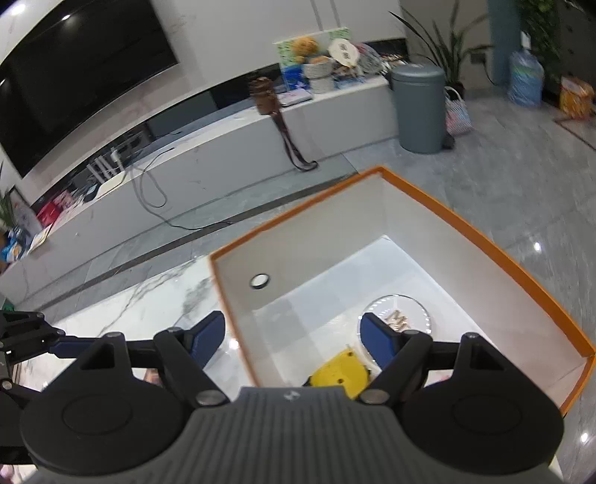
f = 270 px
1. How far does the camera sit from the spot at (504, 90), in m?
approximately 1.362 m
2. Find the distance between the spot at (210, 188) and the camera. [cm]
approximately 129.5 cm
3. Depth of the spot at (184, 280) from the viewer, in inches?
approximately 16.8 in
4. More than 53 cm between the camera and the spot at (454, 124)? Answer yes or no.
yes
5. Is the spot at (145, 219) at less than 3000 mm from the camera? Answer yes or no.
yes
